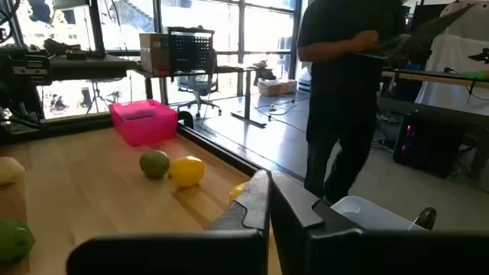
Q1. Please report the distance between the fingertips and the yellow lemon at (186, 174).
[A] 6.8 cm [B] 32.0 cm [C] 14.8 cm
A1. B

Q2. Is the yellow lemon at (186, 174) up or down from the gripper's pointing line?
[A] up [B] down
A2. B

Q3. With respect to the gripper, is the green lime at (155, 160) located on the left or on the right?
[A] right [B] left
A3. B

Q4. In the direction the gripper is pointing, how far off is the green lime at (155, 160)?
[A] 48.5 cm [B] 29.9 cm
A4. B

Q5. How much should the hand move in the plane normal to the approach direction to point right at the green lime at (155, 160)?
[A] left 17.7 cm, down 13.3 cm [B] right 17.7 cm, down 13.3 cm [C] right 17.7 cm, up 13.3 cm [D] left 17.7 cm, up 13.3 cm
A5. A

